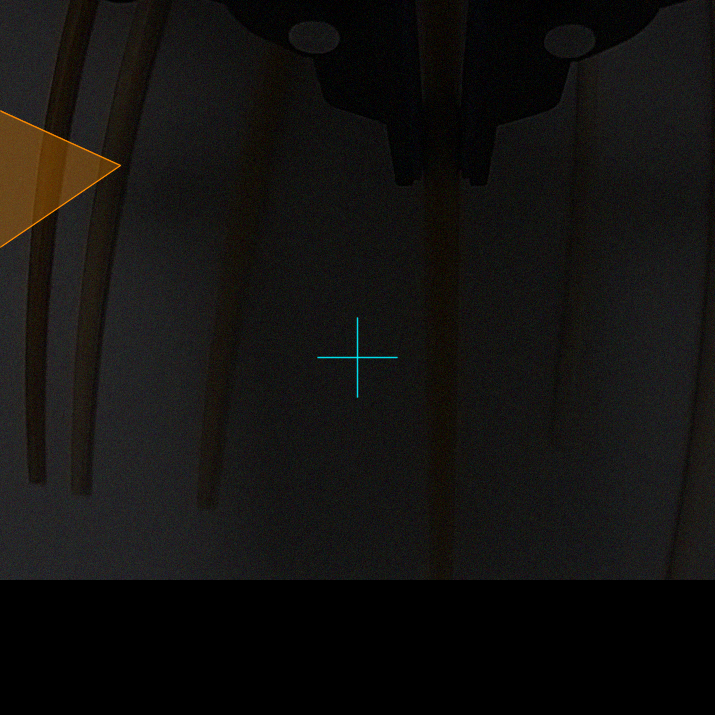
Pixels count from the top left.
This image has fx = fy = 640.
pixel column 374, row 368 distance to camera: 155 millimetres
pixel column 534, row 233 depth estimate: 147 millimetres
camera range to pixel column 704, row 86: 138 millimetres
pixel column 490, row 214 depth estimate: 148 millimetres
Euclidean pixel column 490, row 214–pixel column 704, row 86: 65 millimetres
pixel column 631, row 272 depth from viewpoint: 145 millimetres
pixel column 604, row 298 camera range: 147 millimetres
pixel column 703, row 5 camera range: 136 millimetres
